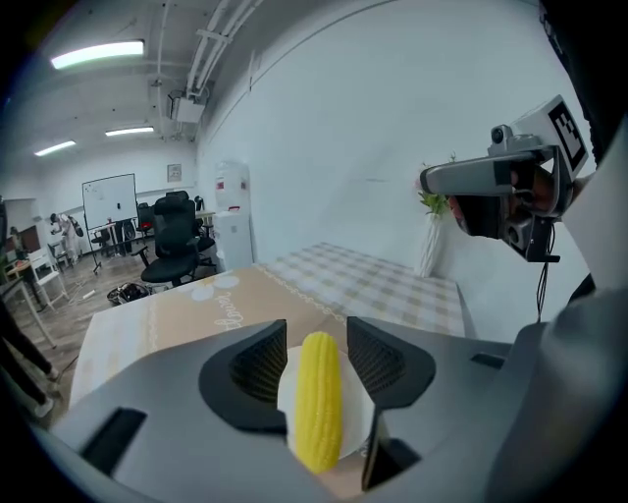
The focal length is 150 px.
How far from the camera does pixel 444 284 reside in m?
0.374

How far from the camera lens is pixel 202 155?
2730mm

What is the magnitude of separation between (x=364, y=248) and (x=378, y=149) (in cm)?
40.7

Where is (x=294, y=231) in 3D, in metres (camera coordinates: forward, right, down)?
(0.922, -0.123, -0.111)

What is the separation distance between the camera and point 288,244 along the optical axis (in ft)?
3.249

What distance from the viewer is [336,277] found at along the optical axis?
1.405 ft

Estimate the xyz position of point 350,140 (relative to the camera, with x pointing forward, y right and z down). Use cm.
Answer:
(55.2, 15.9, -47.2)

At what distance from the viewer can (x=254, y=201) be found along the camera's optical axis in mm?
1226

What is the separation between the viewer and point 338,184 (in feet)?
2.118

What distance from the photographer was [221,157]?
5.678ft

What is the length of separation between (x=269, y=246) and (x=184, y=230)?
3.274 ft

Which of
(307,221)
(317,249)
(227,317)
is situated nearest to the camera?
(227,317)

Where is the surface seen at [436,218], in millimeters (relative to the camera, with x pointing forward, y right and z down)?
(368, 368, -92)

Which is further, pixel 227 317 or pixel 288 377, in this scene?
pixel 227 317

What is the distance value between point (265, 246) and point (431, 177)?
125.5 cm

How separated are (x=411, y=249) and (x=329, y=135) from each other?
0.636m

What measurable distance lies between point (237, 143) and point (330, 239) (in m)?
1.520

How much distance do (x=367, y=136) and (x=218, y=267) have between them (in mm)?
2091

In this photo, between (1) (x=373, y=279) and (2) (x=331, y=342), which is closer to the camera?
(2) (x=331, y=342)

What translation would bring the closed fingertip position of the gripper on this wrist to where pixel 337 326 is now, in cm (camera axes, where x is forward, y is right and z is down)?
(14.5, 3.4, 9.2)

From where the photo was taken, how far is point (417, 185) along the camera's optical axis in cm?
41.6

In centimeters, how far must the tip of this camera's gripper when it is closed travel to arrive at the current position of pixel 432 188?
13.8

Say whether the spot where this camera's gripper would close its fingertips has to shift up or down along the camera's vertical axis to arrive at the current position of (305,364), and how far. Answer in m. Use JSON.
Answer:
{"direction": "down", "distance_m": 0.073}

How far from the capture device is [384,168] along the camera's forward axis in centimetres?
49.4

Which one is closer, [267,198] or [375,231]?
[375,231]

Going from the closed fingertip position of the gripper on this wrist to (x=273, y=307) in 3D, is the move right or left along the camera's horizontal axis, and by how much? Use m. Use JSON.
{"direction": "left", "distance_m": 0.096}

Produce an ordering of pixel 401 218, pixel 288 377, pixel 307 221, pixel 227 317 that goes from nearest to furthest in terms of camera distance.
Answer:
pixel 288 377
pixel 227 317
pixel 401 218
pixel 307 221
